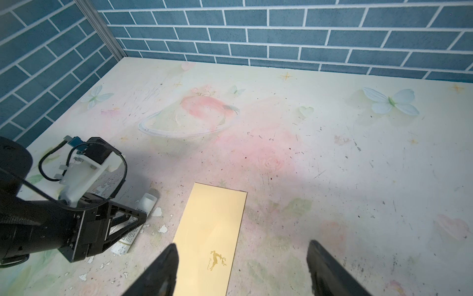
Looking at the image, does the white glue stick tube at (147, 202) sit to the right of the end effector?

no

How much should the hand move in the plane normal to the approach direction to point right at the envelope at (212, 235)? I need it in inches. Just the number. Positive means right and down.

(-1.8, 6.2)

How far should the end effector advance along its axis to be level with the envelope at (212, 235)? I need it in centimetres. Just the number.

13.6

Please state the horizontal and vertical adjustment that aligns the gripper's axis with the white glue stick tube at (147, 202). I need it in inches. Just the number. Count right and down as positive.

(-7.2, 5.6)

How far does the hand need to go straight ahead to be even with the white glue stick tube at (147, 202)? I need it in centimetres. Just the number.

19.7

